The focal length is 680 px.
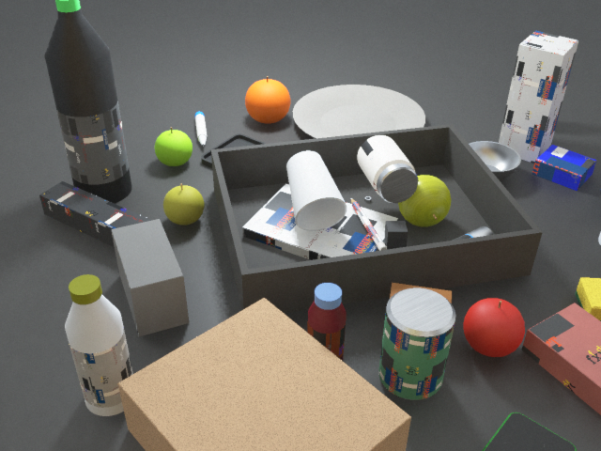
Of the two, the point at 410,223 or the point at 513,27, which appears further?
the point at 513,27

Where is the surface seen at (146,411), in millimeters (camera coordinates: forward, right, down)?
(662, -150, 180)

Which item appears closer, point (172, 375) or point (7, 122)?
point (172, 375)

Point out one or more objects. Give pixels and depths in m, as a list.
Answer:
- pencil (368, 225): 0.980 m
- plate (356, 111): 1.316 m
- can (416, 343): 0.713 m
- block (395, 234): 0.926 m

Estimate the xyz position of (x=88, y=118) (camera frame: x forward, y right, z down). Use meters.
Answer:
(0.974, -0.302, -0.152)

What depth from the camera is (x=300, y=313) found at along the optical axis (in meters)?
0.881

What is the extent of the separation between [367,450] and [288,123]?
76.9 cm

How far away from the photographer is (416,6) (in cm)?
180.0

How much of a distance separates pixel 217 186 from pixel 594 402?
0.583 meters

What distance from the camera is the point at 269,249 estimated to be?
0.979m

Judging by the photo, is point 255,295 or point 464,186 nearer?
point 255,295

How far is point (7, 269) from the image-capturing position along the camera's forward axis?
94.3cm

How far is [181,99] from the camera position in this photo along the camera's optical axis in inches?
53.43

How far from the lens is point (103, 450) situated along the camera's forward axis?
715mm

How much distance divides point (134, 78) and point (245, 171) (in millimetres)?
485

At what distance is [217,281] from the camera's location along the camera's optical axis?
92.8 cm

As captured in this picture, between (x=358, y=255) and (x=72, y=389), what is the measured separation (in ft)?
1.222

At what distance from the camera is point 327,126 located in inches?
49.90
